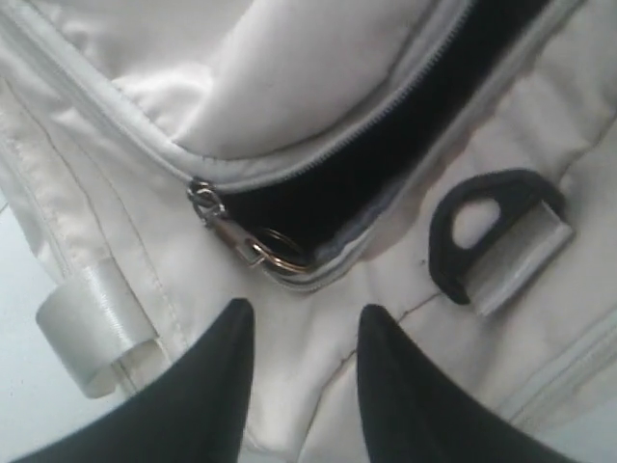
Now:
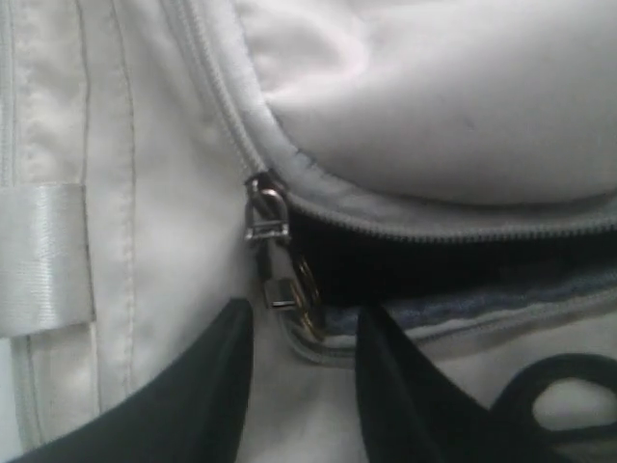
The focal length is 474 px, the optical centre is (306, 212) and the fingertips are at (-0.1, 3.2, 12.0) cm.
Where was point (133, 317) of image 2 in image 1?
[176, 319]
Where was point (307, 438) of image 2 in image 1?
[316, 343]
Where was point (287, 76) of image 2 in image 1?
[179, 121]
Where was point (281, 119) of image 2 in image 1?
[184, 145]
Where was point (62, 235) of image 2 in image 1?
[112, 290]
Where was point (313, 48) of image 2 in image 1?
[186, 98]
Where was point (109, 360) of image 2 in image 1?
[174, 352]
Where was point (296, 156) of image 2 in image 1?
[204, 161]
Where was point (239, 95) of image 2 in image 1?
[156, 146]
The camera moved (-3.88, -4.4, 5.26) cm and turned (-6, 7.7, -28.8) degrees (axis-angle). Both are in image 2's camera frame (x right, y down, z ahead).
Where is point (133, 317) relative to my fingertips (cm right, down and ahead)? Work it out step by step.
Same point in image 1: (176, 319)
Lens distortion: small
With the camera's turn undone = (176, 319) rotated by (6, -7.7, 28.8) degrees = (83, 179)
Shift in y = 179 - 317 = -138 px
Pixels from centre = 179 - 212 = -33 px
Depth = (focal length * move down - pixels from centre * move ahead) / shift = (474 * (-4.4) - (-33) * 5.26) / (-138) = (-2085.6 - (-173.58)) / (-138) = -1912.02 / (-138) = 13.9 cm
Right of the camera = (x - centre x) * depth / focal length = (133 - 306) * 13.9 / 474 = -5.1 cm
Down from the camera = (y - centre y) * depth / focal length = (317 - 212) * 13.9 / 474 = 3.1 cm
From the fingertips = (right, down, depth) - fingertips = (-5.1, 3.1, 13.9) - (-0.1, 3.2, 12.0) = (-5.0, -0.1, 1.9) cm
Between the fingers? no
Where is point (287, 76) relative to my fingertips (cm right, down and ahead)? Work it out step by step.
Same point in image 1: (179, 121)
Lens distortion: small
With the camera's turn undone = (179, 121) rotated by (6, -7.7, 28.8) degrees = (183, -5)
Shift in x = 183 - 287 = -104 px
Pixels from centre = 183 - 306 = -123 px
Depth = (focal length * move right - pixels from centre * move ahead) / shift = (474 * (-3.88) - (-123) * 5.26) / (-104) = (-1839.12 - (-646.98)) / (-104) = -1192.14 / (-104) = 11.5 cm
Right of the camera = (x - centre x) * depth / focal length = (287 - 306) * 11.5 / 474 = -0.5 cm
Down from the camera = (y - centre y) * depth / focal length = (76 - 212) * 11.5 / 474 = -3.3 cm
From the fingertips = (right, down, depth) - fingertips = (-0.5, -3.3, 11.5) - (-0.1, 3.2, 12.0) = (-0.4, -6.5, -0.5) cm
Between the fingers? no
